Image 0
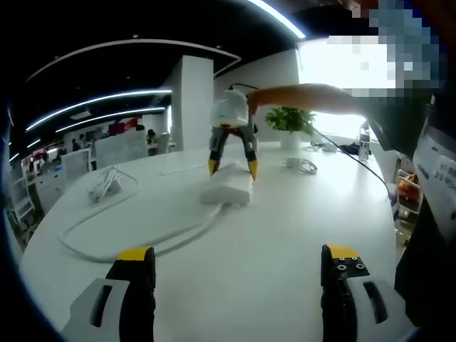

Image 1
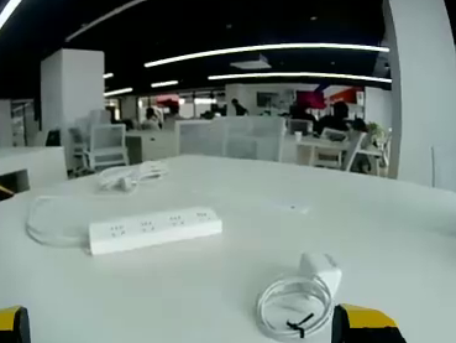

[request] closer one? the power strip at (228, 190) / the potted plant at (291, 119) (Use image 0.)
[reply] power strip
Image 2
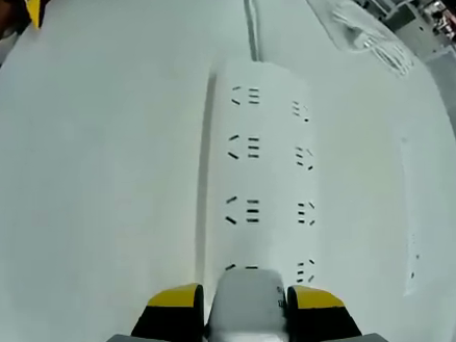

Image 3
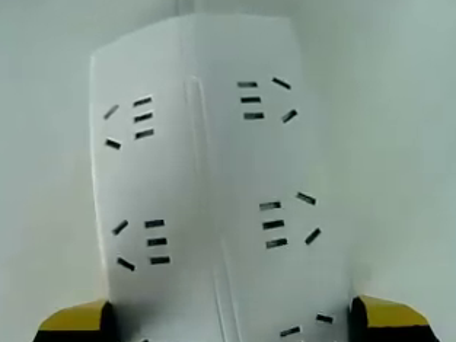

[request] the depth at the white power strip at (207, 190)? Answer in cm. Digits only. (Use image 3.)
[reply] 10.9
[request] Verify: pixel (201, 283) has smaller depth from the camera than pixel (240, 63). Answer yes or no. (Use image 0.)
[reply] Yes.
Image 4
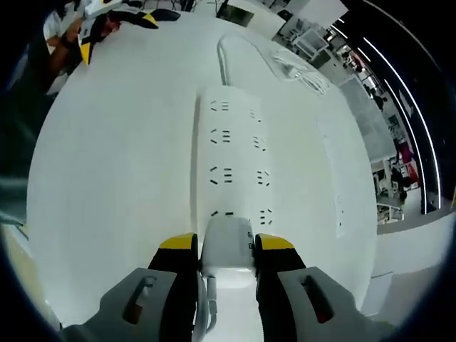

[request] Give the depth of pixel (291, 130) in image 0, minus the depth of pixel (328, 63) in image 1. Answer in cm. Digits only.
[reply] -341.6
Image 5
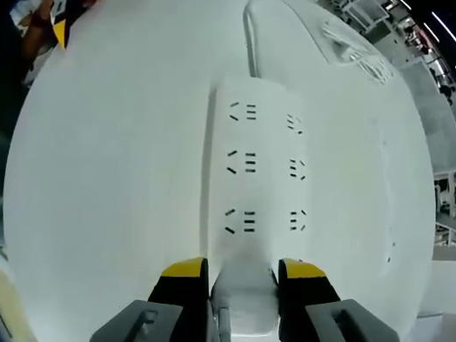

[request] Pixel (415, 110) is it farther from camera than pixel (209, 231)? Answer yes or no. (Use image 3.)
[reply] Yes.
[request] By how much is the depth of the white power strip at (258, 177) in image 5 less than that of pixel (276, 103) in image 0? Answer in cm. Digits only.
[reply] 20.4
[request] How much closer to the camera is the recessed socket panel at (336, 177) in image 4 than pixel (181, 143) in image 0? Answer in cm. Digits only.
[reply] 242.1
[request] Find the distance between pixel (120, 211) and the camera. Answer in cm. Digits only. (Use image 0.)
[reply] 22.9
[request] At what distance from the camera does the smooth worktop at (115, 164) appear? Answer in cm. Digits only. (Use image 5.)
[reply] 14.0
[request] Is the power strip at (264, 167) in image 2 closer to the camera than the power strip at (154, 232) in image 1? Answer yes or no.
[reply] Yes.
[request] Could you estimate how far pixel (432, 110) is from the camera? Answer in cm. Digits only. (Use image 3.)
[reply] 13.8
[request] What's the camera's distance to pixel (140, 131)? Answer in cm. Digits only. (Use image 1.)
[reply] 334.0
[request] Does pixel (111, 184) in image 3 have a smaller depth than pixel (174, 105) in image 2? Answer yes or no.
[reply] Yes.
